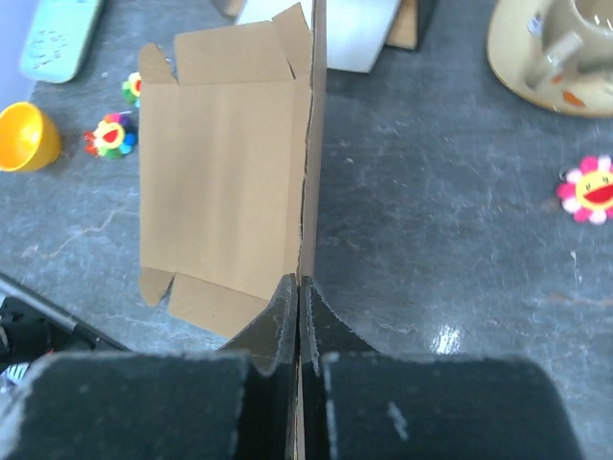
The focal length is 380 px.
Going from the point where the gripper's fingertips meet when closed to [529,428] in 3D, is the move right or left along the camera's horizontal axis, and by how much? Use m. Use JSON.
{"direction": "right", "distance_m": 0.020}

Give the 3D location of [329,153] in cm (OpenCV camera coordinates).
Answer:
(3.2, -10.0, 48.6)

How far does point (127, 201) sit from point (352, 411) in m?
0.61

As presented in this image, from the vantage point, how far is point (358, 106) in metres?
0.48

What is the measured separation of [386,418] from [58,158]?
29.22 inches

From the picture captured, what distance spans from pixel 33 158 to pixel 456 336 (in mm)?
649

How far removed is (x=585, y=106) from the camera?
0.39 m

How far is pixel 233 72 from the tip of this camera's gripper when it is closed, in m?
0.31

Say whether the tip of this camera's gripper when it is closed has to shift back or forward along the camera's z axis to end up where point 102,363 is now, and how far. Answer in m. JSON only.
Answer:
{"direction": "back", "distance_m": 0.115}

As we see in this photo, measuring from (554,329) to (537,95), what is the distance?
25.0 centimetres

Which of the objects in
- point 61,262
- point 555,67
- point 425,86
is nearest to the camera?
point 555,67

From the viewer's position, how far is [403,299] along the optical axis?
43.4cm

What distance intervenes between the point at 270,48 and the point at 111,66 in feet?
1.33

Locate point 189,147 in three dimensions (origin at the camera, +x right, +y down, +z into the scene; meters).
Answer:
(-0.134, -0.097, 0.433)

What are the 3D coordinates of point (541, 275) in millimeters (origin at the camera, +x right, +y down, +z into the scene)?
(253, 48, 396)

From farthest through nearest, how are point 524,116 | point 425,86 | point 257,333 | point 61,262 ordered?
point 61,262 > point 425,86 > point 524,116 > point 257,333

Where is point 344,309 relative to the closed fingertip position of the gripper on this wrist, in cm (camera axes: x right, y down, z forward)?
(5.0, 7.3, 30.3)

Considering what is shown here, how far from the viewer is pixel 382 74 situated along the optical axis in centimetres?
47.9

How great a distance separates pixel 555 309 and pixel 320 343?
405 millimetres

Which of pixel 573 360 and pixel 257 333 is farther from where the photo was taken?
pixel 573 360

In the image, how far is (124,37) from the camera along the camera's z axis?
0.62 meters

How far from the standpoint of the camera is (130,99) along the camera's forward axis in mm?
572

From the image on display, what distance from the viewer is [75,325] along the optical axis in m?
0.56

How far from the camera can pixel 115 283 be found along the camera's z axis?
0.56 metres

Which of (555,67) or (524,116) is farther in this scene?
(524,116)

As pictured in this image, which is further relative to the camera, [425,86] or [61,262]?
[61,262]

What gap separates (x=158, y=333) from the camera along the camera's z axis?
1.713ft
